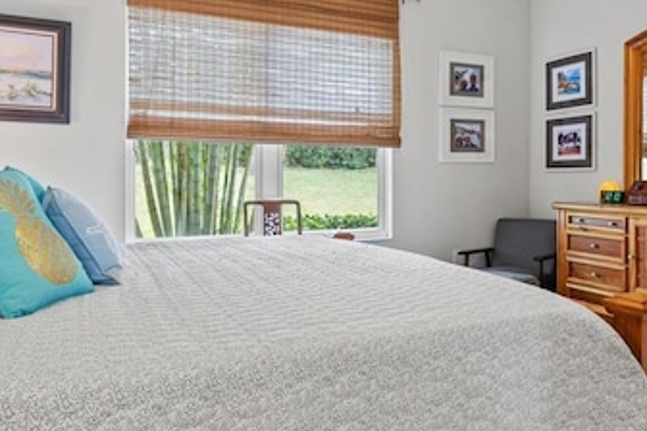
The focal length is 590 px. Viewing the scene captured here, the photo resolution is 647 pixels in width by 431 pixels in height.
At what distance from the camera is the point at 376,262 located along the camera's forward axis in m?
2.04

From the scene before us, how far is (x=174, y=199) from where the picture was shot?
3.74 meters

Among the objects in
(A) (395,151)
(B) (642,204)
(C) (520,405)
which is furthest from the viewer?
(A) (395,151)

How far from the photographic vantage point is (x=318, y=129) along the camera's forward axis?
12.8 feet

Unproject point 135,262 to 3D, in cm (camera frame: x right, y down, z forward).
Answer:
(-66, 16, 221)

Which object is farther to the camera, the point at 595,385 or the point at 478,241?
the point at 478,241

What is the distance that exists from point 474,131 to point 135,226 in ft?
8.11

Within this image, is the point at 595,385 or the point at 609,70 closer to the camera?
the point at 595,385

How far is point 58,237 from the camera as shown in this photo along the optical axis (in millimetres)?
1599

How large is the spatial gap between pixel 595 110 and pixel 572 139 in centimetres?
29

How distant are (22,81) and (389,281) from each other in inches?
101

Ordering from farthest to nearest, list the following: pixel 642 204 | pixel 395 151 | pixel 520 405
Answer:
pixel 395 151
pixel 642 204
pixel 520 405

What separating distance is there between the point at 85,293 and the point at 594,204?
10.4ft

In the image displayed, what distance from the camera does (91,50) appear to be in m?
3.43

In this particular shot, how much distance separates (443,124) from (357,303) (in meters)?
3.10

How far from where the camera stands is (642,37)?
3.53m

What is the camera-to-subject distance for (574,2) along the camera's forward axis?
4112 mm

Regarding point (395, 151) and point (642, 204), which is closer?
point (642, 204)

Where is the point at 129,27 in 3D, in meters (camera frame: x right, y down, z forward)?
(-1.09, -1.09, 3.49)

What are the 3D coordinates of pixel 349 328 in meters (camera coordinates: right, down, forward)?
(0.06, 0.22, 1.19)

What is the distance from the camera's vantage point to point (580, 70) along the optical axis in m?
4.07

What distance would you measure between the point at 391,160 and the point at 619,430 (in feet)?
9.84

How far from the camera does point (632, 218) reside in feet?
10.6
